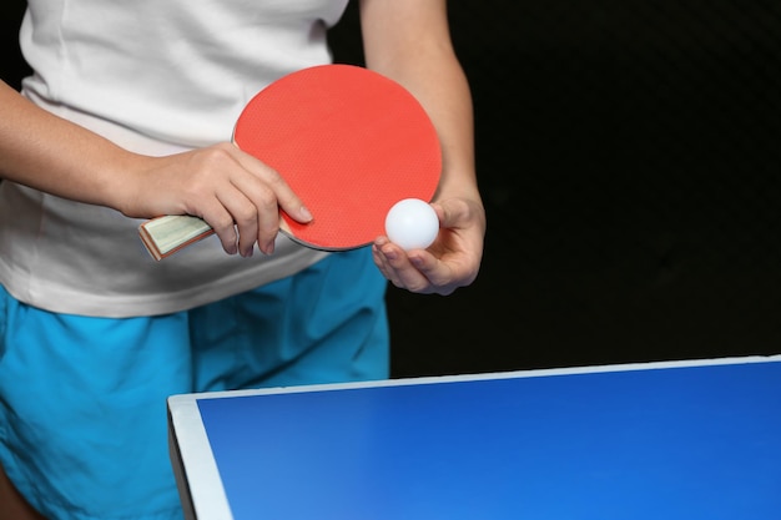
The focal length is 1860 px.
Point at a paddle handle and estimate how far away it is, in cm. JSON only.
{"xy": [172, 233], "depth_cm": 138.0}
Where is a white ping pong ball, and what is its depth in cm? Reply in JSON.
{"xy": [412, 223], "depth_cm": 140.2}
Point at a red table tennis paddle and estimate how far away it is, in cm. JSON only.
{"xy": [328, 155], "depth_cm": 148.5}
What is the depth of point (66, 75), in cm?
151.0
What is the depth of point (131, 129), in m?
1.519
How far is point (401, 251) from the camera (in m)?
1.394
